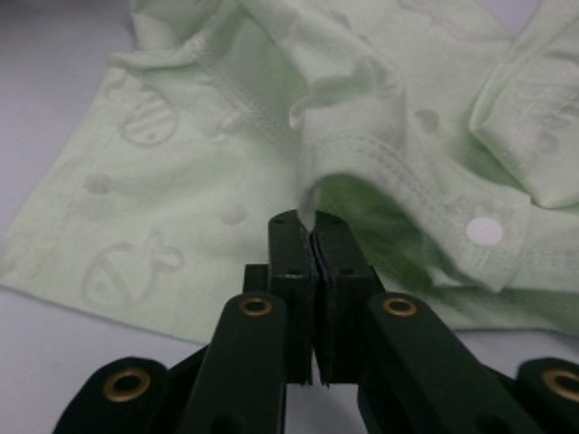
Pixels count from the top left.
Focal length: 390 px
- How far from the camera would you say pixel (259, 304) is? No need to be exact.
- 7 cm
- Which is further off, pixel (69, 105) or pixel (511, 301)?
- pixel (69, 105)
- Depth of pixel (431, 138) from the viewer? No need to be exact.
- 11 cm
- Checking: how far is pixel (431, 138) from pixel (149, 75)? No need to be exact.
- 11 cm
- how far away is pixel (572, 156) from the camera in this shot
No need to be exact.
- 10 cm
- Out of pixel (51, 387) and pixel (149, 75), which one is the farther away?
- pixel (149, 75)
